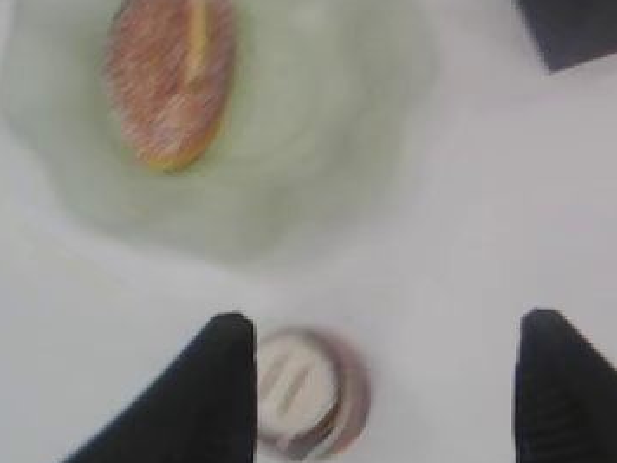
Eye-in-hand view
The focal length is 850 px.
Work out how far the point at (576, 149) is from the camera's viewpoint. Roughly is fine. about 457 millimeters
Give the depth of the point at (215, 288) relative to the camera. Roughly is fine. about 452 millimeters
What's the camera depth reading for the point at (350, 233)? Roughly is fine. about 454 millimeters
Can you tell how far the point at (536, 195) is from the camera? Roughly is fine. about 453 millimeters
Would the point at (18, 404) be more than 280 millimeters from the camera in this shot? yes
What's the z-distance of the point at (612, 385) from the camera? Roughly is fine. about 95 millimeters
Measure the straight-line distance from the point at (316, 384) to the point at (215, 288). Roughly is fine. about 182 millimeters
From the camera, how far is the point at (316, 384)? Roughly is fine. about 279 millimeters
